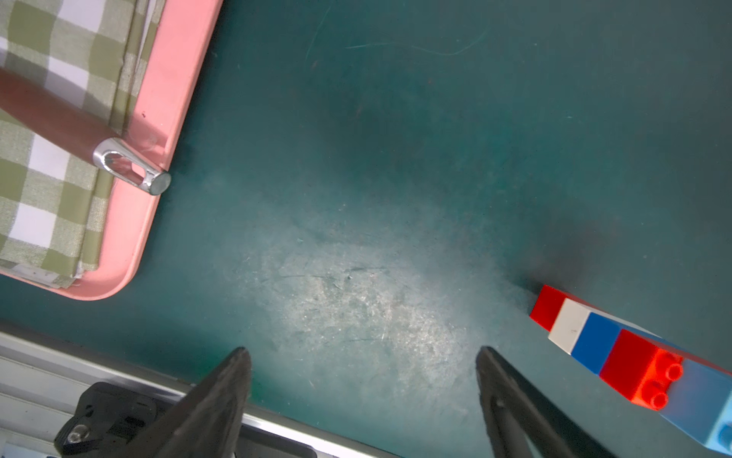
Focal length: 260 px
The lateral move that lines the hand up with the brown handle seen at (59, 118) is 182 mm to the left.
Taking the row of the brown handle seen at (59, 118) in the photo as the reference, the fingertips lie below it.
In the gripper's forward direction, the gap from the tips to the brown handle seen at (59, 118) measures 100 mm.
